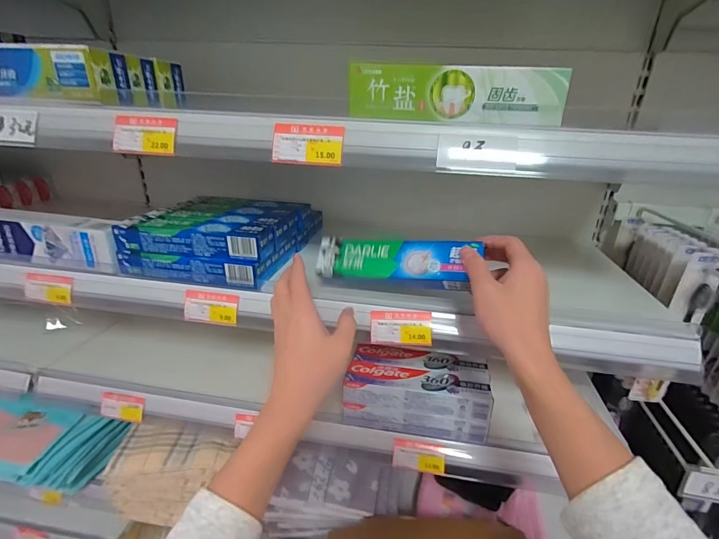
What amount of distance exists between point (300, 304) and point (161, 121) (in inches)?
9.33

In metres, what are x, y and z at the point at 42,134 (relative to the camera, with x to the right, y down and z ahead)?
(-0.342, -0.146, 0.417)

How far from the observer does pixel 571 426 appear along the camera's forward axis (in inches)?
10.33

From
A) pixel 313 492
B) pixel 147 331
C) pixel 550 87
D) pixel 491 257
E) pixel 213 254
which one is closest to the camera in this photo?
pixel 550 87

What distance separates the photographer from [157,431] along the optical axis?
0.630 meters

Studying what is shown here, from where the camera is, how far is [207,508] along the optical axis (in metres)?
0.276

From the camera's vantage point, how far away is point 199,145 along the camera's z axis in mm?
403

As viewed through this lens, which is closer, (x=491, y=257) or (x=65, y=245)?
(x=491, y=257)

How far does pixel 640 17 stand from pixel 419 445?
707 millimetres

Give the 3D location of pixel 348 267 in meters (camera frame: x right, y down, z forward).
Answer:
(-0.010, -0.002, 0.415)

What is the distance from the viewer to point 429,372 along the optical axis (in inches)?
20.07

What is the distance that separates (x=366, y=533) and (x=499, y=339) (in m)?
0.385

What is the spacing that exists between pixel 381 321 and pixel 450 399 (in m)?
0.149

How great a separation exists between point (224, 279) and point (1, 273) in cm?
33.3

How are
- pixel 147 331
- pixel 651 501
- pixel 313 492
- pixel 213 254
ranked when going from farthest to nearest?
pixel 147 331 → pixel 313 492 → pixel 213 254 → pixel 651 501

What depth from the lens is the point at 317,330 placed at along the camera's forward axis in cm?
33.8

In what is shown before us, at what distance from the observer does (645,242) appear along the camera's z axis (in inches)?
20.01

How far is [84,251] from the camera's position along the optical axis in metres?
0.488

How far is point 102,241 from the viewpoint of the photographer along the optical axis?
18.71 inches

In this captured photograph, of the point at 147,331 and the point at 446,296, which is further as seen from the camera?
the point at 147,331

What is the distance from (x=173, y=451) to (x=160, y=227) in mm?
363

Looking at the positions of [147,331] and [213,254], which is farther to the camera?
[147,331]

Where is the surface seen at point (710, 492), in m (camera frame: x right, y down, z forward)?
(0.428, 0.272, 0.425)
